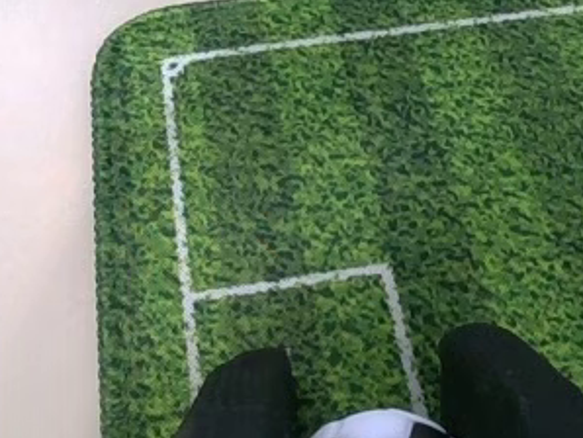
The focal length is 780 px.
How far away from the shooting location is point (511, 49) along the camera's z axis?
0.140 metres

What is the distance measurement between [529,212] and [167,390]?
0.201 ft

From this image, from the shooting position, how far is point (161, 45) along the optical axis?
14.3 cm

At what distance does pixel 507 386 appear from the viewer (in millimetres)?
75

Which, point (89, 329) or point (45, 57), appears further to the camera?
point (45, 57)

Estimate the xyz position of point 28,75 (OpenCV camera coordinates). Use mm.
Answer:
(-46, -25, 143)

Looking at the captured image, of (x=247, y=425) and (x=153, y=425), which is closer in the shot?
(x=247, y=425)

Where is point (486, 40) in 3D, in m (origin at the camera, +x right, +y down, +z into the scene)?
(0.035, -0.032, 0.141)

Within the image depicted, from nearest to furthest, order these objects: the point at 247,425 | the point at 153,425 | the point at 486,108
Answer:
the point at 247,425, the point at 153,425, the point at 486,108

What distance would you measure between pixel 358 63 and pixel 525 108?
30mm

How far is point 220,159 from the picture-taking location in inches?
5.00

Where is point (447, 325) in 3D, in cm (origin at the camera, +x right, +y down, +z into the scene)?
(2.2, 1.5, 11.0)

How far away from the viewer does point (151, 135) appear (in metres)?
0.131

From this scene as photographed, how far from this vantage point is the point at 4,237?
0.123 m

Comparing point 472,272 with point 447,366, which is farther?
point 472,272

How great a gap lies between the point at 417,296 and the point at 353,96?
39 mm

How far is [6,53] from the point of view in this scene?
14.8 cm

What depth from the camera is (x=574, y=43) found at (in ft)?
0.463

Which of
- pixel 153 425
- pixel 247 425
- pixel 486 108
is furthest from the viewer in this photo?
pixel 486 108

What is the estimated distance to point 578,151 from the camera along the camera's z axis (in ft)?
0.417

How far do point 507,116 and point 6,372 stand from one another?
0.089m

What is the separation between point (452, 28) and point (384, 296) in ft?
0.187
